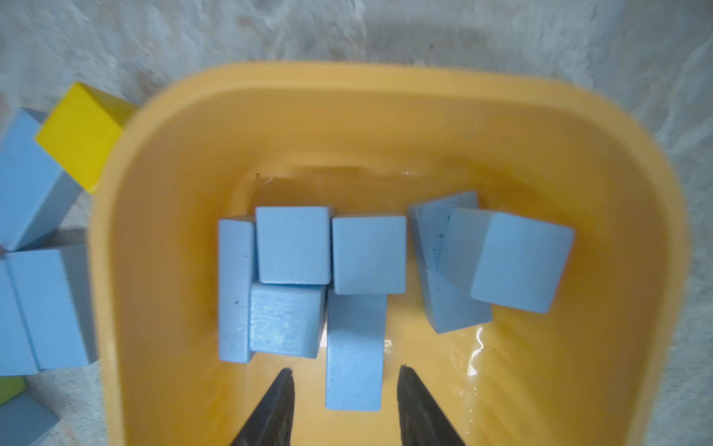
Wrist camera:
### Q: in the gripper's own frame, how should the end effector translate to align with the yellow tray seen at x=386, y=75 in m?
Right by 0.009 m, up by 0.093 m

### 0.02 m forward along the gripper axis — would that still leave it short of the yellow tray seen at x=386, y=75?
No

